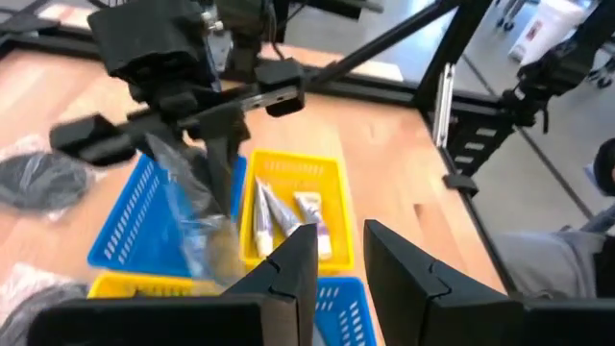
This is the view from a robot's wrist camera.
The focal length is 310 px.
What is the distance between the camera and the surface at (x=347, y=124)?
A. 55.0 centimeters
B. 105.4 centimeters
A
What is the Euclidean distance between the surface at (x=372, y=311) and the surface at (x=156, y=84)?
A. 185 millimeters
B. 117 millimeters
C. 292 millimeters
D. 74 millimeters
C
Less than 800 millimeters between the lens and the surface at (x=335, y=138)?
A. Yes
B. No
A
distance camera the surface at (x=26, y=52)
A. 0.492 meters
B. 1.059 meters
A
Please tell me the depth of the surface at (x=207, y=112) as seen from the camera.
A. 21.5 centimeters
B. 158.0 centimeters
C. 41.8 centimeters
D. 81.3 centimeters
A
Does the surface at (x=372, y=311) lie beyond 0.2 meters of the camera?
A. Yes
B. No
A
